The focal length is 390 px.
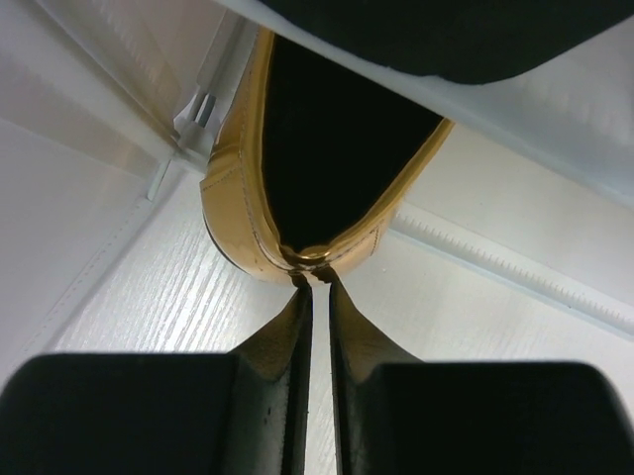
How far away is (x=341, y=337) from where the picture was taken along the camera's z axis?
0.09 meters

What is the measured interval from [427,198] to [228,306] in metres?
0.12

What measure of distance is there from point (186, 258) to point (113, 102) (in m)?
0.11

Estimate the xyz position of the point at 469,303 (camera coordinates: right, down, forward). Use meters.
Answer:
(0.084, 0.037, 0.222)

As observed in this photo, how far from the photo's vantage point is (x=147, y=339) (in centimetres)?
19.5

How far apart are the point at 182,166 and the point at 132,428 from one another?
180 millimetres

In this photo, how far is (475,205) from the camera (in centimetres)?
21.3

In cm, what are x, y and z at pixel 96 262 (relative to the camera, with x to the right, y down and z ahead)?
(-11.2, 1.1, 19.0)

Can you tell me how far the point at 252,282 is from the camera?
0.20 metres

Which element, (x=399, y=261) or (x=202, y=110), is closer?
(x=202, y=110)

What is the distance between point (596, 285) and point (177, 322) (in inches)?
9.38

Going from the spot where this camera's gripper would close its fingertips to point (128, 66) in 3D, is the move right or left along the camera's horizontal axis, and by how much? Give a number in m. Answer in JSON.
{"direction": "left", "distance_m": 0.050}

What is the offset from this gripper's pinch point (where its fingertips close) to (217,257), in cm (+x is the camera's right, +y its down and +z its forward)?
(-5.2, -0.9, 5.1)

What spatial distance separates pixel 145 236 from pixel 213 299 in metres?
0.05

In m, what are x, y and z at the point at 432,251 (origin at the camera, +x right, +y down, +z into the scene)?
(0.061, 0.007, 0.217)

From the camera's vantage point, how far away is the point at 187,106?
0.17 m

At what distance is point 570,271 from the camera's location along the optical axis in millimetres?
224

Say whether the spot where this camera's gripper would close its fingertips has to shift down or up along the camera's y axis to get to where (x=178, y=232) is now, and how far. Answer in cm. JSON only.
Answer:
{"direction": "up", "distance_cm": 2.2}

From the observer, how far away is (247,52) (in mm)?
189

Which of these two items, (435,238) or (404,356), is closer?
(404,356)

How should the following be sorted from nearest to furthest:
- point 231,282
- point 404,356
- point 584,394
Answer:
1. point 584,394
2. point 404,356
3. point 231,282

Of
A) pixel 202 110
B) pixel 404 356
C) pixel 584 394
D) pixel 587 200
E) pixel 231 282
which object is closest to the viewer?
pixel 584 394

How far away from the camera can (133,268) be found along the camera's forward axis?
19.3cm

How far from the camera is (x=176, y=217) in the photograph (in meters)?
0.20

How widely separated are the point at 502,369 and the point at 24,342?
224 mm

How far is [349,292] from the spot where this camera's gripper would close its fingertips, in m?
0.06

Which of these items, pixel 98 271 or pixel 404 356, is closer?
pixel 404 356
